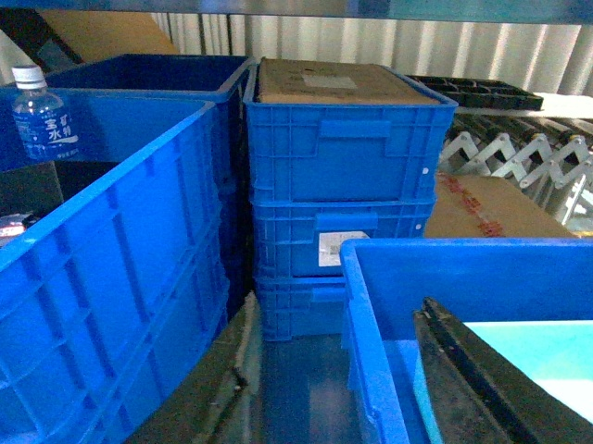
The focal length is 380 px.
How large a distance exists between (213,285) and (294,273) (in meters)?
0.152

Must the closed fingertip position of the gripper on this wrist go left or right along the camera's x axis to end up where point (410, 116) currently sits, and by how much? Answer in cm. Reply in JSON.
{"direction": "right", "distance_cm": 14.7}

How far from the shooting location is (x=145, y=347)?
361 millimetres

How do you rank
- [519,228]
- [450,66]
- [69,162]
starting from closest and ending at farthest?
[69,162], [519,228], [450,66]

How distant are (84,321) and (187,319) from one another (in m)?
0.215

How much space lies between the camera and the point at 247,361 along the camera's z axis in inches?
3.26

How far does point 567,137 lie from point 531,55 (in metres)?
0.578

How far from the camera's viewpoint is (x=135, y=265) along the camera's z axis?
330 millimetres

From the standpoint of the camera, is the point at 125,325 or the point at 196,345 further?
the point at 196,345

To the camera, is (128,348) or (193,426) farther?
(128,348)

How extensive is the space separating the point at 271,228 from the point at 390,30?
3.921 ft

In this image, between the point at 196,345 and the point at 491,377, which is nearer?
the point at 491,377

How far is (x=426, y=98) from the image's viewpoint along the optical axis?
24.10 inches

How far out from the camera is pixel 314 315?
2.378 ft

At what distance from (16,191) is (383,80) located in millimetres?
616

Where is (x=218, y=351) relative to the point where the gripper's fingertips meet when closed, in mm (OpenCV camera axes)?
(-27, 2, -22)

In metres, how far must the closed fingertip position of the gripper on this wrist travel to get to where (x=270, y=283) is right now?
0.576

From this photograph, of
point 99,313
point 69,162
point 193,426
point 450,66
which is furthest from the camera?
point 450,66

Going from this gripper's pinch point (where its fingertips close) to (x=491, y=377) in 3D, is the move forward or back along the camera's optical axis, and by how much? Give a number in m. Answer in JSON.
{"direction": "back", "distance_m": 0.029}

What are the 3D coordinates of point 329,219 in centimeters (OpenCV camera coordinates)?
(4.0, -1.8, 60.9)

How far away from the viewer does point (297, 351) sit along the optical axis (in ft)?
2.369

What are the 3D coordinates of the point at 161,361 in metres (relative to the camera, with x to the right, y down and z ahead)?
(-0.152, 0.140, 0.400)

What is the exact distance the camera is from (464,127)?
1.081 metres

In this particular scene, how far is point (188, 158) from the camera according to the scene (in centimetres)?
44.8

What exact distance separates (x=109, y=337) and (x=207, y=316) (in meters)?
0.260

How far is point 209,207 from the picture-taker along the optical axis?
0.535m

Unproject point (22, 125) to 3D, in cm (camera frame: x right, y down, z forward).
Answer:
(-35.7, -13.5, 47.4)
